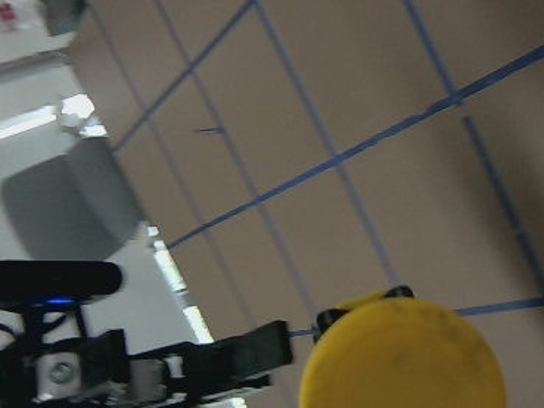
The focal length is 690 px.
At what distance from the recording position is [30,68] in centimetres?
148.2

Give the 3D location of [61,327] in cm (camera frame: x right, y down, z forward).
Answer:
(-12.5, 7.4, 42.7)

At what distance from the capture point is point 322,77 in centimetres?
85.9

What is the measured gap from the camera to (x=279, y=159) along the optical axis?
3.331ft

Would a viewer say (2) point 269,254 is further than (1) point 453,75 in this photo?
Yes

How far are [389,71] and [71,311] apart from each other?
475 mm

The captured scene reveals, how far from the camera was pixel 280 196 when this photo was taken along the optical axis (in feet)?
3.462

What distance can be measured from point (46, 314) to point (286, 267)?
0.742m

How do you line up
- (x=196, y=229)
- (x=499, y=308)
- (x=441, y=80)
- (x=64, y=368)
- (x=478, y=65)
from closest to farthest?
(x=64, y=368), (x=478, y=65), (x=441, y=80), (x=499, y=308), (x=196, y=229)

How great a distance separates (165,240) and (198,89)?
0.477 metres

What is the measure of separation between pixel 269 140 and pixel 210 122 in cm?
16.0

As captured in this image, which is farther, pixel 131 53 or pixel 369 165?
pixel 131 53

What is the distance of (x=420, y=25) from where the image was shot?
69.5 centimetres

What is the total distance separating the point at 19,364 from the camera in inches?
14.07

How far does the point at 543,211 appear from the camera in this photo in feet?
2.185

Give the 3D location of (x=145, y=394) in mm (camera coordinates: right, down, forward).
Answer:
(-64, 97, 358)

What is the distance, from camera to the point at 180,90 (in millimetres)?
1173

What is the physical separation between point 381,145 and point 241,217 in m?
0.422

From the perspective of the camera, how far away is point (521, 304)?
0.743 metres

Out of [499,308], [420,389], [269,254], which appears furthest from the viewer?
[269,254]

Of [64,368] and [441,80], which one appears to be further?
[441,80]

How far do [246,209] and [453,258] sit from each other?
1.464ft

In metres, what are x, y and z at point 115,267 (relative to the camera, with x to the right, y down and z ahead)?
(-0.099, 0.040, 0.451)
